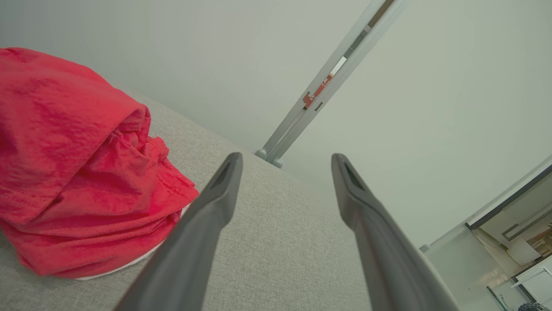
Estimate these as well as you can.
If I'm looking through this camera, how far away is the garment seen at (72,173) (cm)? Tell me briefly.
The depth of the garment seen at (72,173) is 15.2 cm.
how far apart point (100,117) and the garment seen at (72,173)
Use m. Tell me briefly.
The distance of point (100,117) from the garment seen at (72,173) is about 0.044 m.
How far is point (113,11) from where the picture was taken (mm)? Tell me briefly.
Point (113,11) is at a depth of 570 mm.
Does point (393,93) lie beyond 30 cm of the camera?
Yes
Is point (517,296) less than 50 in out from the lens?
No
